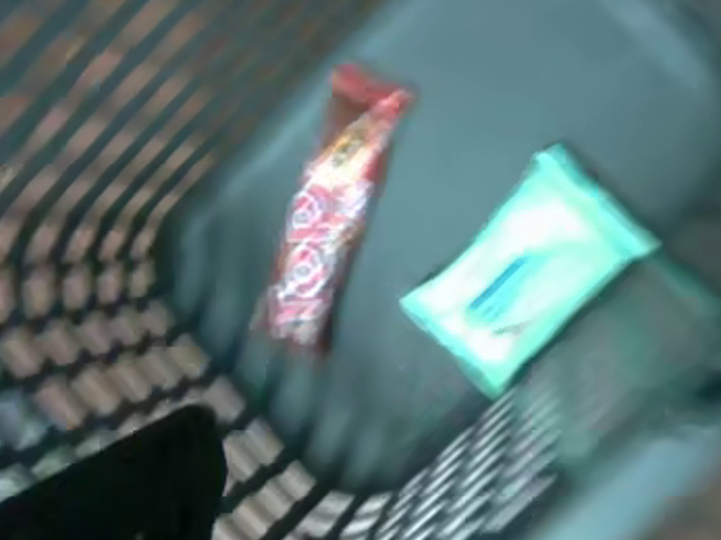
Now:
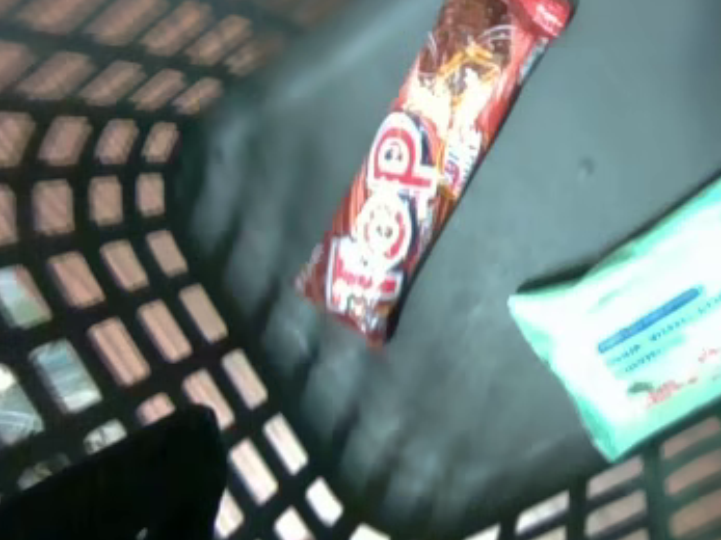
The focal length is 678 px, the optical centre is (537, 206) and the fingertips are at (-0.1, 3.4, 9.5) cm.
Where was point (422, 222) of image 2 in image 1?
[329, 259]
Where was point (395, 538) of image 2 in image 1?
[357, 495]
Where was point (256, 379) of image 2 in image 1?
[234, 396]
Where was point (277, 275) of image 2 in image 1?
[240, 323]
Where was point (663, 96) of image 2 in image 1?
[480, 137]
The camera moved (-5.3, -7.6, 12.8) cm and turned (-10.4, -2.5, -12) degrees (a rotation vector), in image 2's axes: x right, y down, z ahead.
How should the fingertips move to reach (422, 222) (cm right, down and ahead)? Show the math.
Same point in image 1: (329, 259)
Lens distortion: small
With the camera's turn undone = (329, 259) rotated by (10.4, 2.5, 12) degrees = (366, 95)
Disparity in y = 95 - 222 = -127 px
Pixels from centre = 95 - 206 = -111 px
Depth = (focal length * move down - pixels from centre * move ahead) / disparity = (678 * (-7.6) - (-111) * 12.8) / (-127) = (-5152.8 - (-1420.8)) / (-127) = -3732 / (-127) = 29.4 cm
Right of the camera = (x - centre x) * depth / focal length = (422 - 537) * 29.4 / 678 = -5.0 cm
Down from the camera = (y - centre y) * depth / focal length = (222 - 206) * 29.4 / 678 = 0.7 cm
From the fingertips = (right, down, depth) - fingertips = (-5.0, 0.7, 29.4) - (-0.1, 3.4, 9.5) = (-4.9, -2.7, 19.9) cm
Between the fingers? no
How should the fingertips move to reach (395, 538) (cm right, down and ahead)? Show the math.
Same point in image 1: (357, 495)
Lens distortion: small
With the camera's turn undone = (357, 495) rotated by (10.4, 2.5, 12) degrees = (357, 320)
Disparity in y = 320 - 538 = -218 px
Pixels from centre = 320 - 206 = 114 px
Depth = (focal length * move down - pixels from centre * move ahead) / disparity = (678 * (-7.6) - 114 * 12.8) / (-218) = (-5152.8 - 1459.2) / (-218) = -6612 / (-218) = 30.3 cm
Right of the camera: about -6.4 cm
Down from the camera: about 15.0 cm
From the fingertips = (right, down, depth) - fingertips = (-6.4, 15.0, 30.3) - (-0.1, 3.4, 9.5) = (-6.3, 11.6, 20.8) cm
Between the fingers? no
